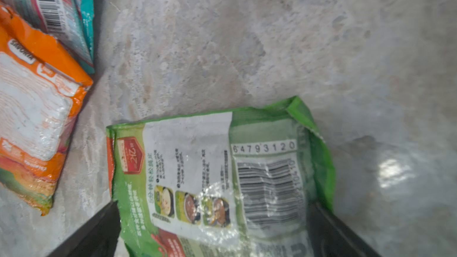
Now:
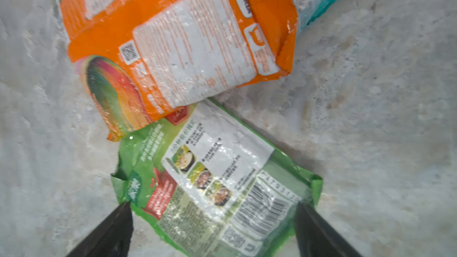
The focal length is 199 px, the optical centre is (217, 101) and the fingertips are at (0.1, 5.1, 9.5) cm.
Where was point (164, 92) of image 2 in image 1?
[30, 153]
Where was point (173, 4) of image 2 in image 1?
out of view
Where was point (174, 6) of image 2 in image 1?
out of view
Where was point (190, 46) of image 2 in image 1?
[22, 107]
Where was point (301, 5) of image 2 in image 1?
[67, 37]
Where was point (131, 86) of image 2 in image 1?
[13, 161]
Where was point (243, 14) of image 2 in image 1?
[28, 62]
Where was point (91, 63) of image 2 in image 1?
out of view
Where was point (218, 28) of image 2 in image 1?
[28, 82]
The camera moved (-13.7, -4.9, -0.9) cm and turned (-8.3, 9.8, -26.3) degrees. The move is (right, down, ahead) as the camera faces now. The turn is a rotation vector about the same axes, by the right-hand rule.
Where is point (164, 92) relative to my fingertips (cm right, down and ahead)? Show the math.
Same point in image 1: (30, 153)
Lens distortion: small
Without the rotation = (30, 153) rotated by (8.3, -9.8, 26.3) degrees = (-46, 17)
Parallax in x = -46 - 164 = -210 px
Pixels from centre = -46 - 217 = -263 px
Depth = (focal length × move right - pixels from centre × move ahead) / parallax = (199 × (-13.7) - (-263) × (-0.9)) / (-210) = (-2726.3 - 236.7) / (-210) = -2963 / (-210) = 14.1 cm
Right of the camera = (x - centre x) × depth / focal length = (164 - 217) × 14.1 / 199 = -3.8 cm
Down from the camera = (y - centre y) × depth / focal length = (92 - 101) × 14.1 / 199 = -0.6 cm
From the fingertips = (right, down, depth) - fingertips = (-3.8, -0.6, 14.1) - (0.1, 5.1, 9.5) = (-3.9, -5.7, 4.6) cm
If I closed now, would that point be between the fingertips? no
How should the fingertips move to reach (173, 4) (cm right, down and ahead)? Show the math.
Same point in image 1: out of view, so can't triangulate
Depth ≈ 11.7 cm
Right of the camera ≈ -2.5 cm
Down from the camera ≈ -5.3 cm
From the fingertips = (right, down, depth) - fingertips = (-2.5, -5.3, 11.7) - (0.1, 5.1, 9.5) = (-2.6, -10.4, 2.2) cm
If I closed now, would that point be between the fingertips? no
